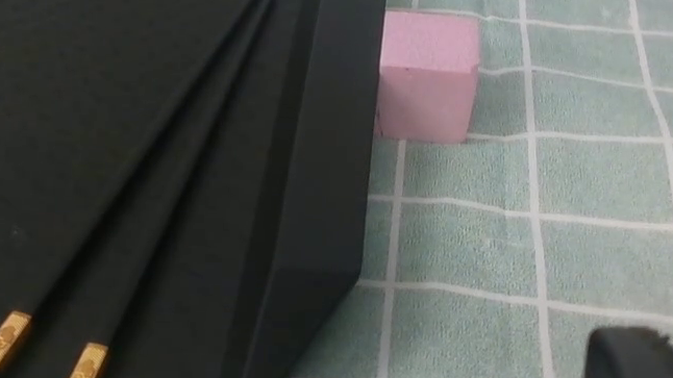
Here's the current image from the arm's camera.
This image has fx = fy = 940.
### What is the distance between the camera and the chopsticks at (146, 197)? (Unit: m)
Roughly 0.304 meters.

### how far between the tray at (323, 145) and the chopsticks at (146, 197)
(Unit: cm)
roughly 6.1 centimeters

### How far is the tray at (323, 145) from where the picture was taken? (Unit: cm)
Depth: 29.3 centimeters.

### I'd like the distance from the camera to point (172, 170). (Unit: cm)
Approximately 31.2 centimeters.

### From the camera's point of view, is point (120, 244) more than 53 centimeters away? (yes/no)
No

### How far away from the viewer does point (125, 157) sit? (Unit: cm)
Its depth is about 31.7 centimeters.

